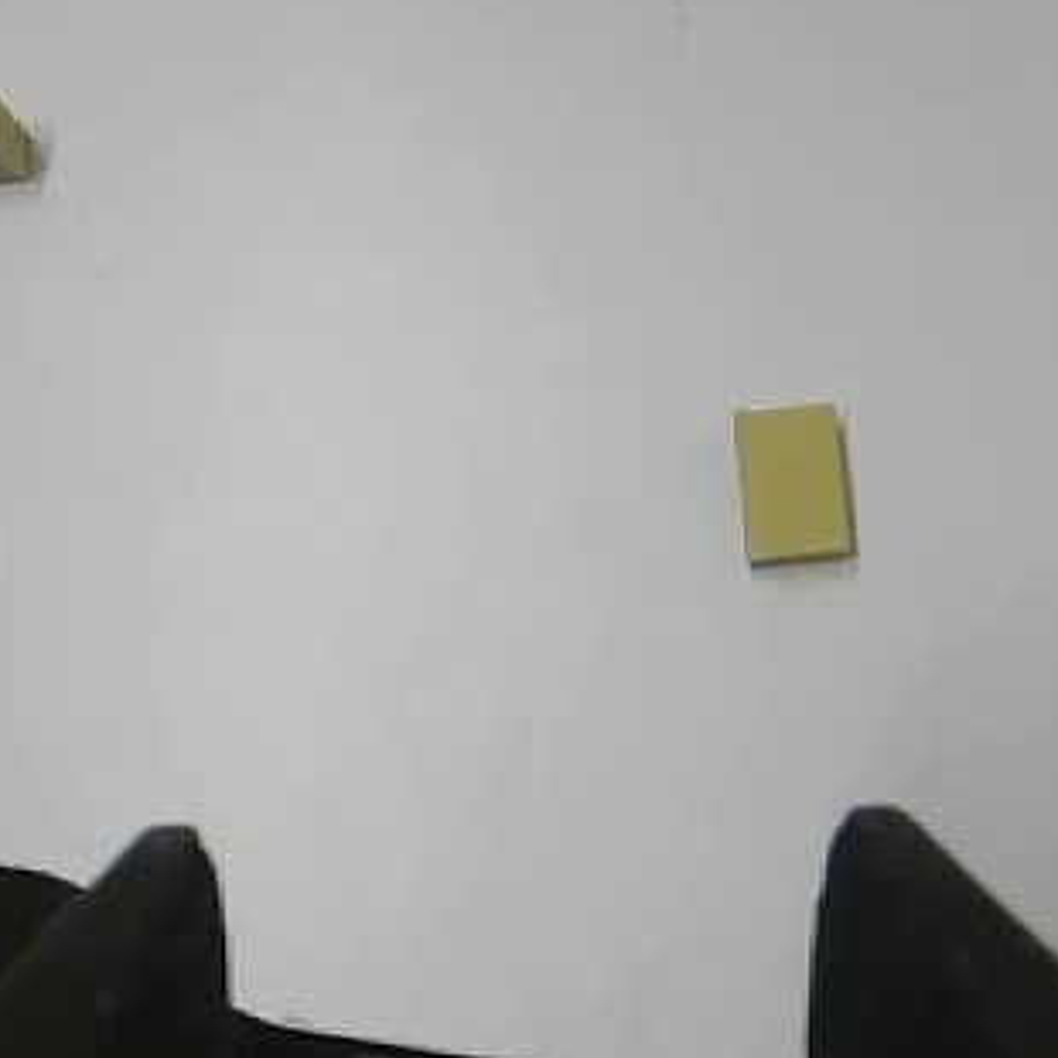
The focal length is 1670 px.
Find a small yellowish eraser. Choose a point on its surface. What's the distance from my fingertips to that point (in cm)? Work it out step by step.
Where the fingertips would meet: pixel (524, 950), depth ~ 12.1 cm
Small yellowish eraser: pixel (793, 476), depth ~ 34.3 cm
Ahead = object depth - fingertip depth = 34.3 - 12.1 = 22.2 cm
Right of the fingertips ~ 5.3 cm
Down from the fingertips ~ -5.1 cm
Straight-line distance = sqrt(ahead**2 + right**2 + down**2) = sqrt(22.2**2 + 5.3**2 + (-5.1)**2) = 23.4 cm
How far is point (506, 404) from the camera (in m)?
0.363
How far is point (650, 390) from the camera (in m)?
0.360
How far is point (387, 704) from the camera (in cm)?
35.6
